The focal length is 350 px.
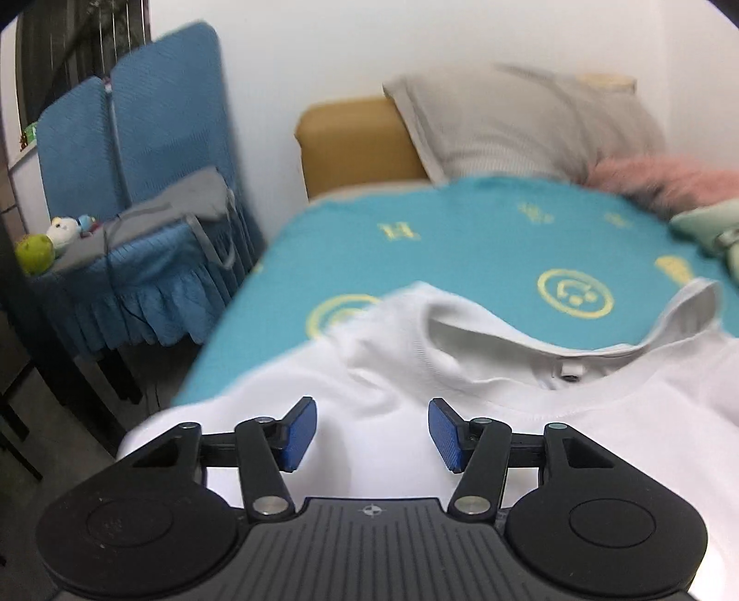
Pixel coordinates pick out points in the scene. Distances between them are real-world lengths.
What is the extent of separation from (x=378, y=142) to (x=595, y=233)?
44.7cm

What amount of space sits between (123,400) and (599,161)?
50.07 inches

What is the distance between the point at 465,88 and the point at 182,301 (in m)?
0.668

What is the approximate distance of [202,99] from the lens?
0.663 m

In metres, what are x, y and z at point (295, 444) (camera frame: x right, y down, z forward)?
(-0.025, 0.040, 0.105)

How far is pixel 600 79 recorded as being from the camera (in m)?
0.539

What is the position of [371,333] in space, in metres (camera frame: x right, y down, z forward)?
(-0.001, 0.007, 0.190)

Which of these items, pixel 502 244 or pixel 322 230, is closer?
pixel 502 244

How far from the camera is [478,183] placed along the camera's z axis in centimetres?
49.2

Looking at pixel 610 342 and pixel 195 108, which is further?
pixel 195 108

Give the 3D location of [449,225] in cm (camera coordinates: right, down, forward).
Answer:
(9.6, -12.0, 41.3)

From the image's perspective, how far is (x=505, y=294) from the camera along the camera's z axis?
28.4 cm

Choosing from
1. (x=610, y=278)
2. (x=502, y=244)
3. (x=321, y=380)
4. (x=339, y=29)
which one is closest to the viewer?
(x=321, y=380)

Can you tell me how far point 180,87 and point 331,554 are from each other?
1.002 meters

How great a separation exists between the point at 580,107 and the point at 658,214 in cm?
26.8

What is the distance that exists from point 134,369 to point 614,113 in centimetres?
131.7

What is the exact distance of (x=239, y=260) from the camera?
717 millimetres

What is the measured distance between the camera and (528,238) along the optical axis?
37.1 cm

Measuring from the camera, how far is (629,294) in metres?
0.267

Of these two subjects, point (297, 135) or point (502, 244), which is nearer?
point (502, 244)

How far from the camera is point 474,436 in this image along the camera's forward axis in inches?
3.88

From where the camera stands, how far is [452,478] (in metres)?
0.149

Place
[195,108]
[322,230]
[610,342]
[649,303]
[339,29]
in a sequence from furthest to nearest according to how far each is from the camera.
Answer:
[195,108]
[339,29]
[322,230]
[649,303]
[610,342]
